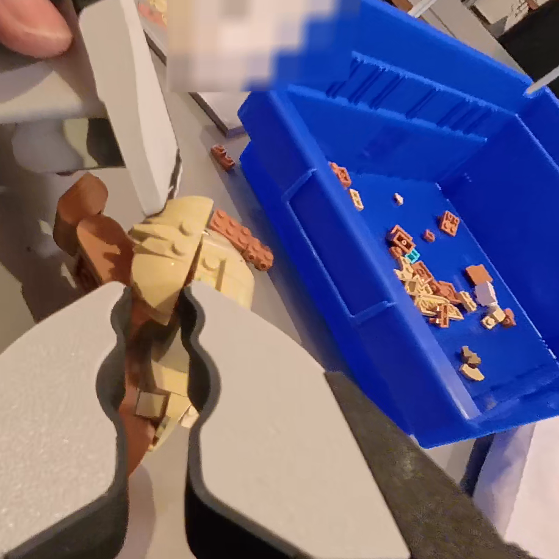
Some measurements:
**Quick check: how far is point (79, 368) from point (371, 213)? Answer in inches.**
12.9 inches

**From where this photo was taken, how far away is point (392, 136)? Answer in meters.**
0.400 meters

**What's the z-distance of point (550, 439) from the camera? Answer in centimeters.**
30.5 centimeters

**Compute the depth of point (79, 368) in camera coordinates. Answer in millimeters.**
86 millimeters

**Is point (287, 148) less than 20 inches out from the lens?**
yep

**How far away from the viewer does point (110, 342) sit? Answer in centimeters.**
9.5 centimeters

